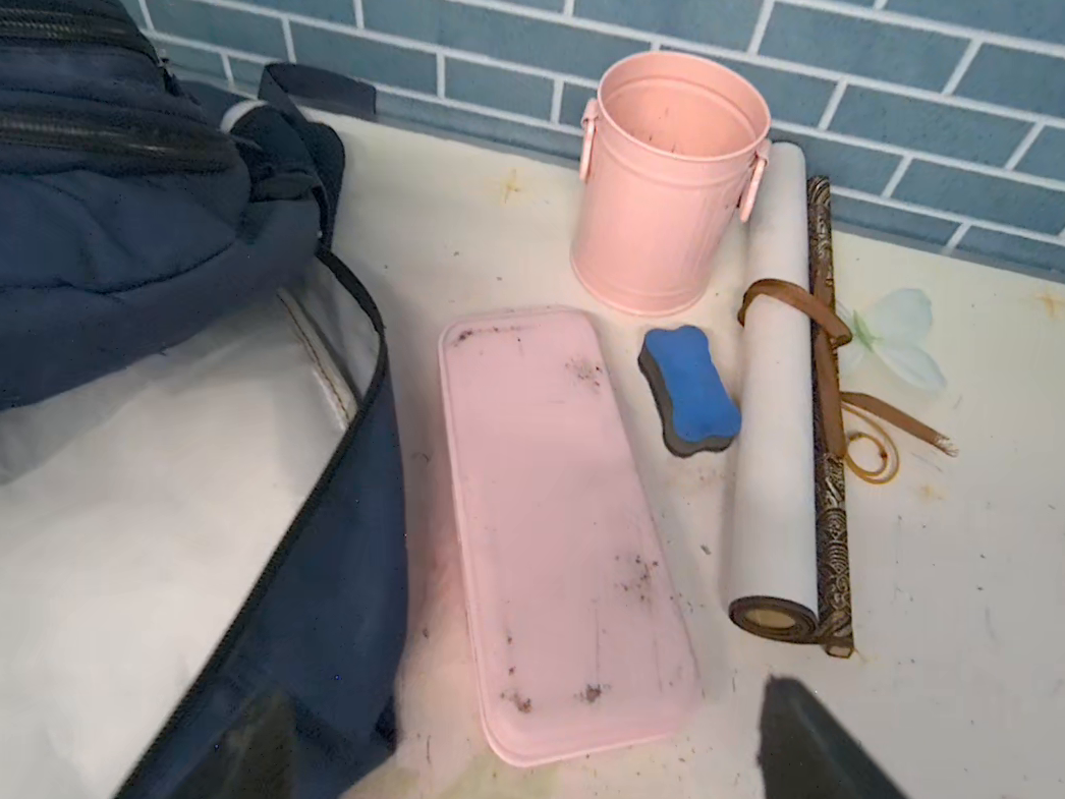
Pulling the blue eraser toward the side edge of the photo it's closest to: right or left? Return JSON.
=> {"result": "right"}
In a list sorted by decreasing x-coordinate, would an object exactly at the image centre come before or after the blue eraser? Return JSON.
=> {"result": "after"}
